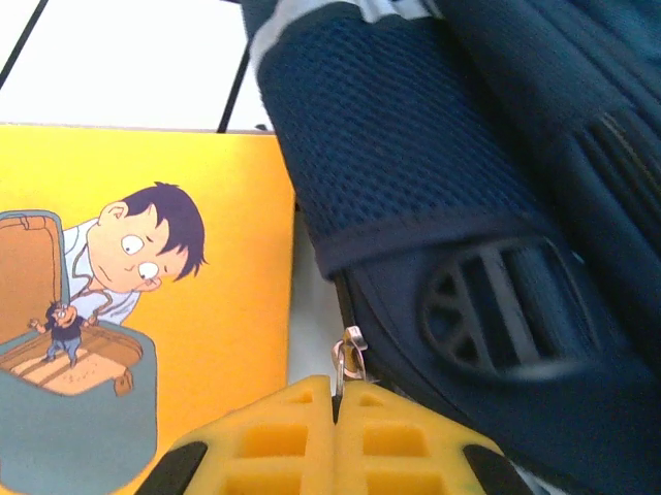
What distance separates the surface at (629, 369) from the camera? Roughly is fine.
9 cm
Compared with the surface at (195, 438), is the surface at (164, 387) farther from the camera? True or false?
True
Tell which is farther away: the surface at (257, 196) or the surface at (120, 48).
The surface at (120, 48)
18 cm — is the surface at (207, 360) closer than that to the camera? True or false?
True
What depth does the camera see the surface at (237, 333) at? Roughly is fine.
14 cm
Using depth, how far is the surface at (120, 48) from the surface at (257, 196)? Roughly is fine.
11 cm
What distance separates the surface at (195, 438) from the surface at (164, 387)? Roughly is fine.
7 cm
